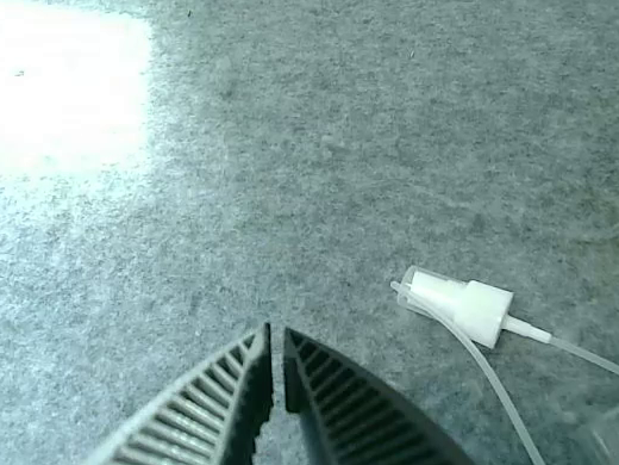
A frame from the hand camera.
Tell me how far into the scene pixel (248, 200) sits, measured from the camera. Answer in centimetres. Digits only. 27.1
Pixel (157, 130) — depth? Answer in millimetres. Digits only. 312
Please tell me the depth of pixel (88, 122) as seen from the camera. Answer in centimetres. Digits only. 32.5
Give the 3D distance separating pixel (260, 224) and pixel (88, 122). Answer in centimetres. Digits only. 13.8
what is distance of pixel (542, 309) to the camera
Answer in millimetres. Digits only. 215
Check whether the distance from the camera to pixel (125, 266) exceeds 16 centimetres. yes
